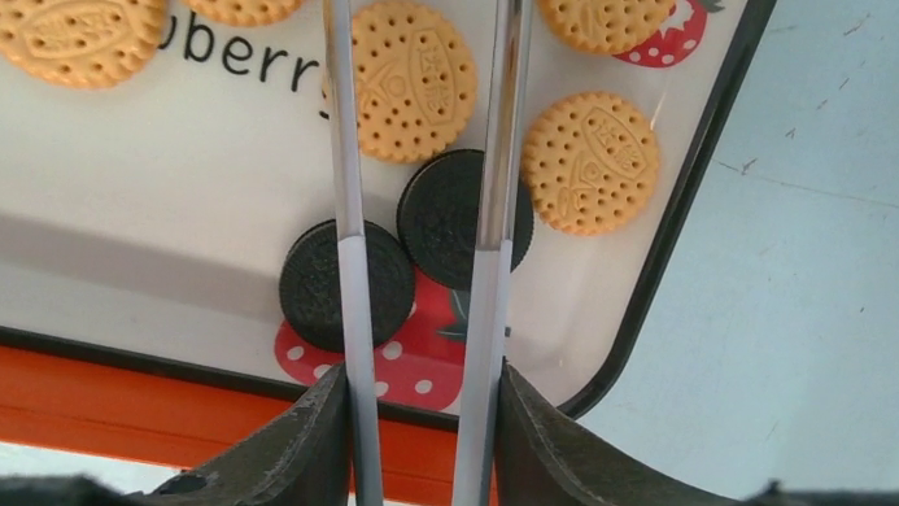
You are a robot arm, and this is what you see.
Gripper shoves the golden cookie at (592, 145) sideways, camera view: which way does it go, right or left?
right

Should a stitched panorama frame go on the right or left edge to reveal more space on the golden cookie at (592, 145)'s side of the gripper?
right

